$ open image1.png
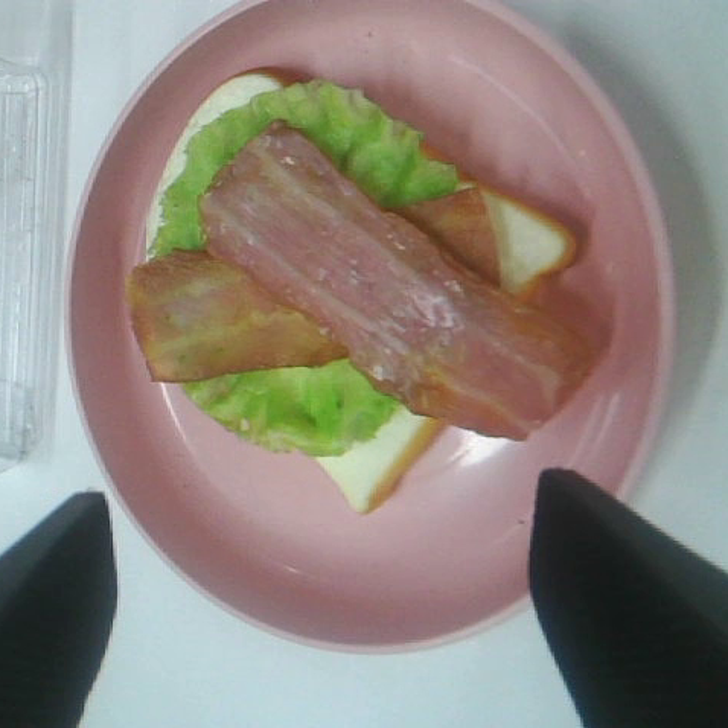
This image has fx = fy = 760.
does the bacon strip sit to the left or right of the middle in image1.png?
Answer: right
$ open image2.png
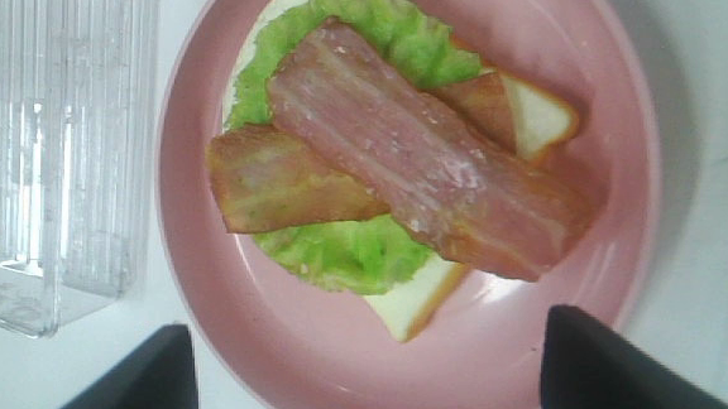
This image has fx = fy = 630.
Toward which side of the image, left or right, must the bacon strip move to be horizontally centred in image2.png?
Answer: left
